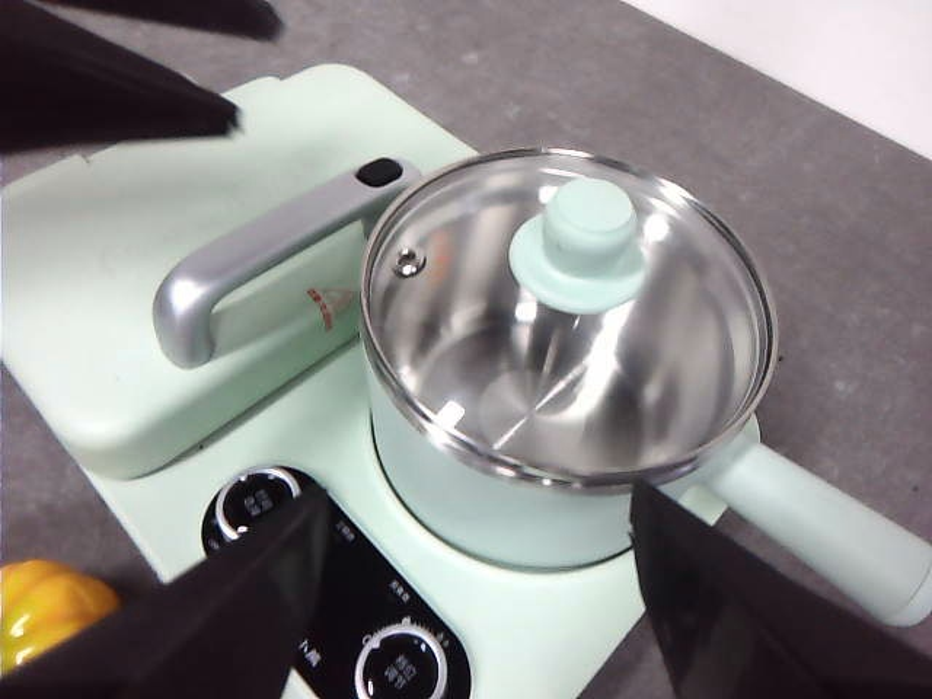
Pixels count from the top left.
Would denying that the lid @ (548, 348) is to the left of the glossy yellow-orange pumpkin be a mistake? Format: JSON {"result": "no"}
If the lid were mistakenly moved to exactly where the glossy yellow-orange pumpkin is, would it shift to the left or right? Format: JSON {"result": "left"}
